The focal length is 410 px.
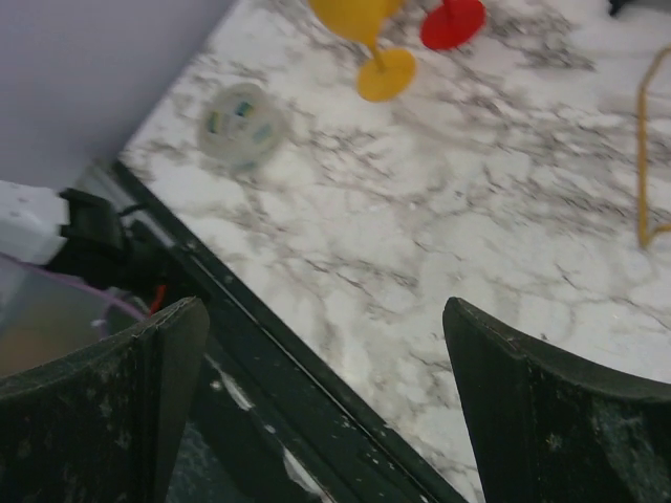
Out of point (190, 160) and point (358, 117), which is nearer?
point (358, 117)

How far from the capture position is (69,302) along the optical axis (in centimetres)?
59.7

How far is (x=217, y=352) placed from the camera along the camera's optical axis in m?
0.459

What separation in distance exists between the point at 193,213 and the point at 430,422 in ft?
1.293

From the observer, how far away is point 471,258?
1.230ft

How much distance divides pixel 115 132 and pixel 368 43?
48.5cm

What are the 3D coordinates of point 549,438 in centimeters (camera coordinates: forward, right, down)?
(7.3, 3.8, 3.3)

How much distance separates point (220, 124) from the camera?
0.547 meters

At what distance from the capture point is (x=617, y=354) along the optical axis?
306 millimetres

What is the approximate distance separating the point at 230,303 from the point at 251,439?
0.151 metres

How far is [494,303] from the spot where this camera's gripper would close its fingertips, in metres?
0.250

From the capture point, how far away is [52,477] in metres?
0.071

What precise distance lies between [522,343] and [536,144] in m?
0.344

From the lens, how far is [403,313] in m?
0.385

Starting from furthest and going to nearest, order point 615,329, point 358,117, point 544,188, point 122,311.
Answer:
1. point 122,311
2. point 358,117
3. point 544,188
4. point 615,329

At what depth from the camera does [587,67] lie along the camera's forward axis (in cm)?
38.7

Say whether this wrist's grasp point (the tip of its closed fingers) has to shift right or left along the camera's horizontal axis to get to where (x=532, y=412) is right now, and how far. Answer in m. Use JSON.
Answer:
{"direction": "right", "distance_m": 0.044}

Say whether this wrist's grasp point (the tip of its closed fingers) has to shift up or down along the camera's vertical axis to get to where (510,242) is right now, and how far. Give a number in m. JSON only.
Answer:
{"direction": "up", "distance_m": 0.030}

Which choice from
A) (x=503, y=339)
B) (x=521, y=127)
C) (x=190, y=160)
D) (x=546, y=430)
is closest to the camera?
(x=546, y=430)

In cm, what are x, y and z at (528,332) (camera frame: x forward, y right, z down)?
(33.6, 15.6, 6.4)

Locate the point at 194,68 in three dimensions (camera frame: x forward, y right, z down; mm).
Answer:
(663, -234, -302)

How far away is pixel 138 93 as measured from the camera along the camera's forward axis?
2.228 feet

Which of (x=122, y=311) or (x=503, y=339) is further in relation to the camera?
(x=122, y=311)

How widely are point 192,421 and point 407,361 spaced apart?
0.247 meters

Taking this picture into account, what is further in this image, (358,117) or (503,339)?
(358,117)

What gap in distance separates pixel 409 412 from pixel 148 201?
472 millimetres

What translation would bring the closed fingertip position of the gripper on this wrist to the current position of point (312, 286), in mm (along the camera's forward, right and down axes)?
(286, -21, 14)
